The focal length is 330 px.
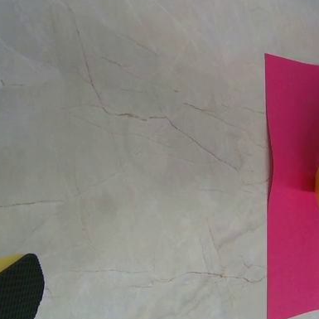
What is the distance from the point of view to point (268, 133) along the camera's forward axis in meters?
0.222

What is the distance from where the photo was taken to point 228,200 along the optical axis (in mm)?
205

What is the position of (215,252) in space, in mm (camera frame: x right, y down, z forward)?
(34, 57, 200)

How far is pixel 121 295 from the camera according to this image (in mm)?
174

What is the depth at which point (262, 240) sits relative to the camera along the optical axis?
0.711ft

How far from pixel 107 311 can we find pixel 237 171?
11.0cm

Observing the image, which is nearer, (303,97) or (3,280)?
(3,280)

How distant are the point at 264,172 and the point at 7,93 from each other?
159mm

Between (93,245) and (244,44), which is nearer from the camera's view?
(93,245)

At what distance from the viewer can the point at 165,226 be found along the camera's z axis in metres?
0.186

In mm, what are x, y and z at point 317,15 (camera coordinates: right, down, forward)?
(130, -119, 250)

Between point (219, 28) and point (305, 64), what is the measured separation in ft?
0.276

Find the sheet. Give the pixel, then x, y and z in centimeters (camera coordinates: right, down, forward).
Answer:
[308,262], at (11.2, 7.8, 23.6)

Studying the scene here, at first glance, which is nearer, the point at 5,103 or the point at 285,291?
the point at 5,103

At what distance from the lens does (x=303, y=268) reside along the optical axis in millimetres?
233

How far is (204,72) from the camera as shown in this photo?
20.0 centimetres

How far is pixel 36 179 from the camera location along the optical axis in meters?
0.158
